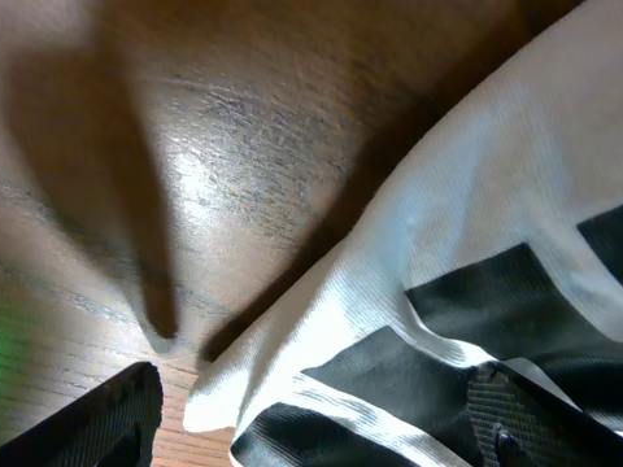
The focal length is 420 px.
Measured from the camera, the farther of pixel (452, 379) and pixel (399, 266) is pixel (452, 379).
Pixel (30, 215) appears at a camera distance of 71 mm.
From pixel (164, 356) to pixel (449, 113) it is 82 mm.
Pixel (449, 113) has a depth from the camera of 61 mm.
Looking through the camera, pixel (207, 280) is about 85 mm away.
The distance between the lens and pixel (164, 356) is 101 mm.
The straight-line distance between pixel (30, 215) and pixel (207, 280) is 32 mm.
